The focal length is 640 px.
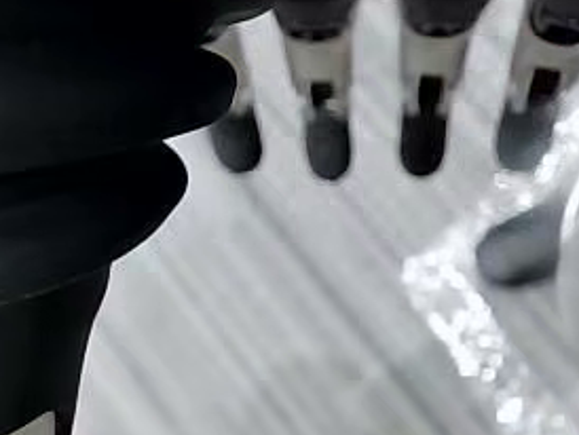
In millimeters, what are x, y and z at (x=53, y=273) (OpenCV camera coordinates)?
(-24, 6, 68)

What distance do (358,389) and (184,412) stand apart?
179 millimetres

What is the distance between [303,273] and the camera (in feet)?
2.067

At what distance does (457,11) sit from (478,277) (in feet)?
1.689

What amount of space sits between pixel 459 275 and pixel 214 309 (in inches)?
9.67

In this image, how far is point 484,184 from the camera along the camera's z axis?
1.962ft

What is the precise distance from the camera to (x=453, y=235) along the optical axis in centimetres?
60.2

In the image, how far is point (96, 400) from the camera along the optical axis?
2.227 feet

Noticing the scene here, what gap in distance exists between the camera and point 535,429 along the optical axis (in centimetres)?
57.6

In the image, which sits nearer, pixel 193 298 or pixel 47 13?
pixel 47 13

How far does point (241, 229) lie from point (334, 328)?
13.6cm

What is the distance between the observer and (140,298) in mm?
670

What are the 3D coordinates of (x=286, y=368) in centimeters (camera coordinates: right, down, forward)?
(-0.2, 15.0, 62.9)

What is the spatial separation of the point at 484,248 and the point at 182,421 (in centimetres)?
34.7

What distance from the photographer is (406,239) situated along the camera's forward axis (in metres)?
0.615

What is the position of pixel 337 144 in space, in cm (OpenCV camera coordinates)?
(1.4, -2.0, 18.0)

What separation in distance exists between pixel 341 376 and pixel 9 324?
56.8 cm

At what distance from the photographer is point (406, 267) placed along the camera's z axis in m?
0.614

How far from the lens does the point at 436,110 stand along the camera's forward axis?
156 millimetres
